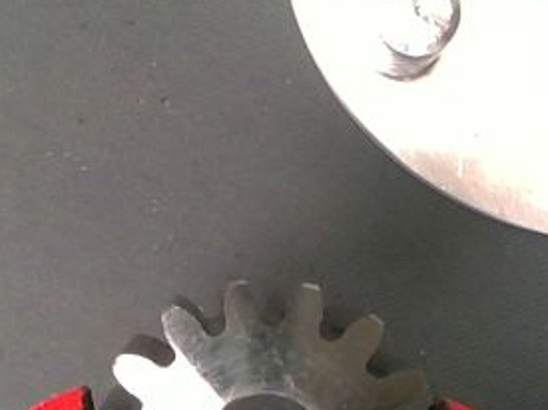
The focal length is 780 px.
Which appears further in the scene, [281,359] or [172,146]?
[172,146]

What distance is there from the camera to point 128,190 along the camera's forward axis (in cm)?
16.0

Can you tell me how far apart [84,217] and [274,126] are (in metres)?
0.044

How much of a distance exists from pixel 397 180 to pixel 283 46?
0.035 meters

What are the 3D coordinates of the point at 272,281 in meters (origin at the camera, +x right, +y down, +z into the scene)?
(-0.001, 0.016, 0.159)

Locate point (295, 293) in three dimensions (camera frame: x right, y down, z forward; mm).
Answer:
(2, 11, 94)

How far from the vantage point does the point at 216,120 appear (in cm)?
16.0

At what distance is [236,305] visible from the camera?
92 mm

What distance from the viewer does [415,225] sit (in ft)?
0.522

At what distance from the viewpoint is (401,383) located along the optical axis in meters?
0.092

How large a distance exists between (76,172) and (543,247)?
0.095 meters

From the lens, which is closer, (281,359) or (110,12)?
(281,359)

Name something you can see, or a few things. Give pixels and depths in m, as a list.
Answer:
- bare pin (415, 16): 0.151 m

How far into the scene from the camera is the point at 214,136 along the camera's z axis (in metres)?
0.160

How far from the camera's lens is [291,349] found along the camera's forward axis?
9.0cm

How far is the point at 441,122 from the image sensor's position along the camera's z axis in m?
0.158
